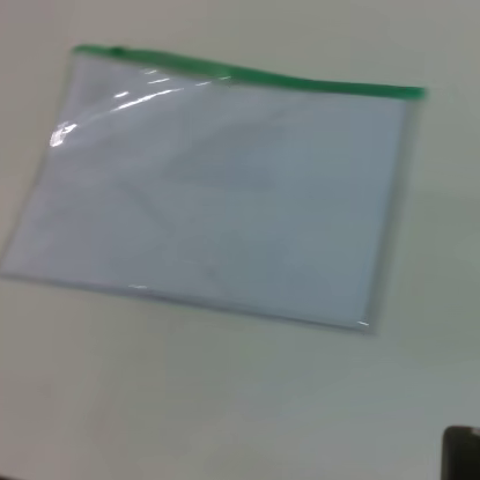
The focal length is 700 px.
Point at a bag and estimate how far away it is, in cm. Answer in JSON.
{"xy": [222, 186], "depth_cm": 59.3}
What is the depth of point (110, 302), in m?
0.56
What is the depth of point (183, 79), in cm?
65.2
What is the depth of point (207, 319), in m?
0.54
